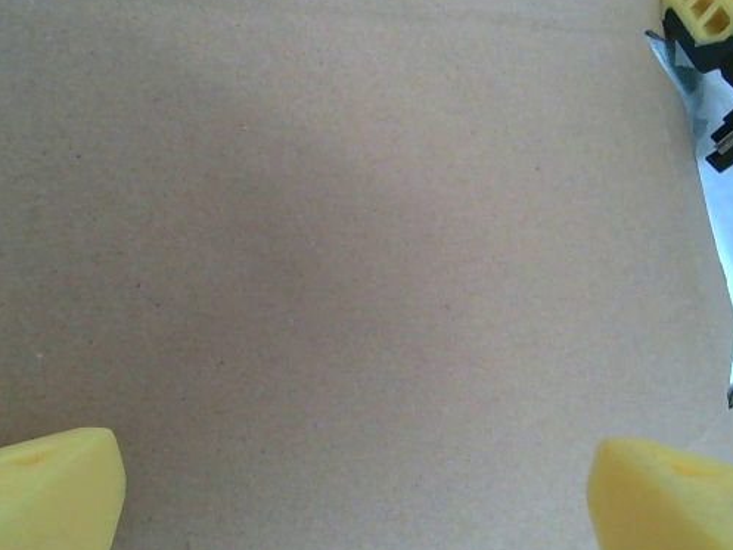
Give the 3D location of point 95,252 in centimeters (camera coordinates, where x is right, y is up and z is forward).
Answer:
(-4.7, 0.4, 9.8)

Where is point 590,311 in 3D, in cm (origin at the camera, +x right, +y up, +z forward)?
(7.6, -1.3, 19.6)

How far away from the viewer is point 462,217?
16.1cm

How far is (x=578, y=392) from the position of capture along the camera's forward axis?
0.613ft

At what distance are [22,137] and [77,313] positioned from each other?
0.030 metres

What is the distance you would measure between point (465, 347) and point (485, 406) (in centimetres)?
1.8

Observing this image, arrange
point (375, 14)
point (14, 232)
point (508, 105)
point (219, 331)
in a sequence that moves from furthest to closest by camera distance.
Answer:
1. point (508, 105)
2. point (375, 14)
3. point (219, 331)
4. point (14, 232)

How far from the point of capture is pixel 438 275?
0.498 ft

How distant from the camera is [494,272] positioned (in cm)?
16.7

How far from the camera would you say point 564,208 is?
0.635 feet

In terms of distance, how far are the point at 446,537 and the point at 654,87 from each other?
0.681 feet

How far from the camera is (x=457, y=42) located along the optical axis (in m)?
0.169

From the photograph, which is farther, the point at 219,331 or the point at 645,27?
the point at 645,27

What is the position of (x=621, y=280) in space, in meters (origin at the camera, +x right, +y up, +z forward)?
(0.093, -0.002, 0.212)

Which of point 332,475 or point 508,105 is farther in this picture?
point 508,105

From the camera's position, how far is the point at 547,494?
17.1 centimetres

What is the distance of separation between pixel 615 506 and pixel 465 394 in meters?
0.068

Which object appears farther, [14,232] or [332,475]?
[332,475]

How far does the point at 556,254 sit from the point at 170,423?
133 mm

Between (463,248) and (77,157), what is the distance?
9.9 centimetres

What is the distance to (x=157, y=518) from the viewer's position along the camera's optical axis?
0.100 meters

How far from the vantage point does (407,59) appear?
0.154 meters

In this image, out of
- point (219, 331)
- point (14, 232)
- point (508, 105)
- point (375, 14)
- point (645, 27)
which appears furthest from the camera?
point (645, 27)
